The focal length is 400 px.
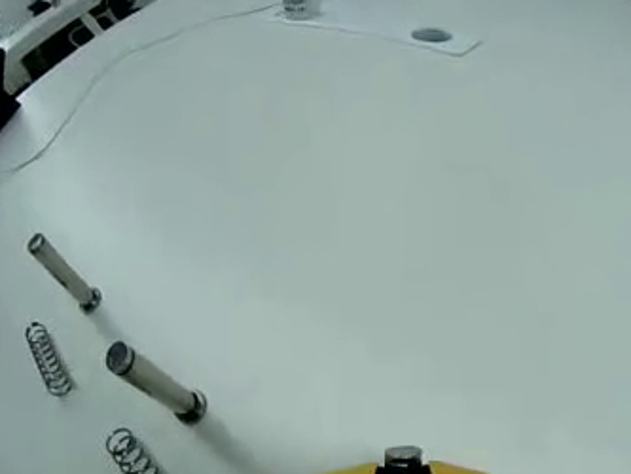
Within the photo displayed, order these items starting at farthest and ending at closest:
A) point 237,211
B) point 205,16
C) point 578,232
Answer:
point 205,16 → point 237,211 → point 578,232

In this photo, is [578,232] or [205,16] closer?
[578,232]

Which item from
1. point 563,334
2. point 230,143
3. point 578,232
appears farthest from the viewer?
point 230,143

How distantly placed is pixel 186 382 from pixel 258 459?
0.052m

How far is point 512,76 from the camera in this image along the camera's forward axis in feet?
0.972

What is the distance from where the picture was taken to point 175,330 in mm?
192

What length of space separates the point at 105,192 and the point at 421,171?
0.235 meters

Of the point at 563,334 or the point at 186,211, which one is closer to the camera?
the point at 563,334

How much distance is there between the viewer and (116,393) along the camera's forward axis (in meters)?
0.176

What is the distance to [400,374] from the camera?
157mm

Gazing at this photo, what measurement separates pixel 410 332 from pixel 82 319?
190 millimetres

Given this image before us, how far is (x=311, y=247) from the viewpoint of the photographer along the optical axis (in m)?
0.209

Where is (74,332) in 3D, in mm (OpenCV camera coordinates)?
(-149, 51, 205)

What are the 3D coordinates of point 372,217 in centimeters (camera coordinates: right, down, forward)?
(3.1, -1.1, 21.5)

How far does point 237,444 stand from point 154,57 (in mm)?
476

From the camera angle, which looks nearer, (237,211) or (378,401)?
(378,401)

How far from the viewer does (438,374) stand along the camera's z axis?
0.504 feet

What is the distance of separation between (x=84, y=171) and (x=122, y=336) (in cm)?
19.1

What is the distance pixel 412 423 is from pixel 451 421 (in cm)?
1.6

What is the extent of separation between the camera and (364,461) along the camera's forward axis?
137mm

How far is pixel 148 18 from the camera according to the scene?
2.061 ft

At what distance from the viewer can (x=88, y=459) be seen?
0.155 metres

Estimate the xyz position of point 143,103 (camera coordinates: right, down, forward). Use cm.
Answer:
(-18.1, -13.6, 36.8)
